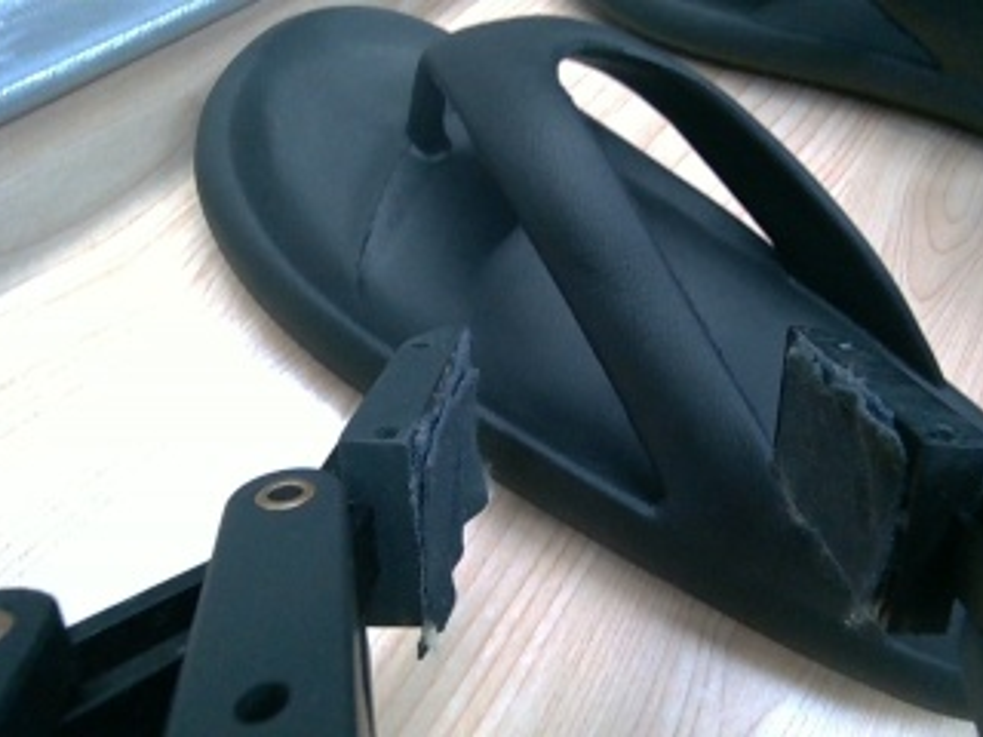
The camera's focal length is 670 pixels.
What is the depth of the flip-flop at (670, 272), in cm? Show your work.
Physical size ~ 11.9 cm
Opposite edges: (525, 496), (763, 131)
Size in pixels = sqrt((763 - 525)**2 + (496 - 131)**2) = 436 px
Distance = focal length * physical size / size in pixels = 670 * 11.9 / 436 = 18.3 cm
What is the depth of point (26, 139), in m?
0.18
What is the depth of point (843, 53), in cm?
27.4
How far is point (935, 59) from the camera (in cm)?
28.2
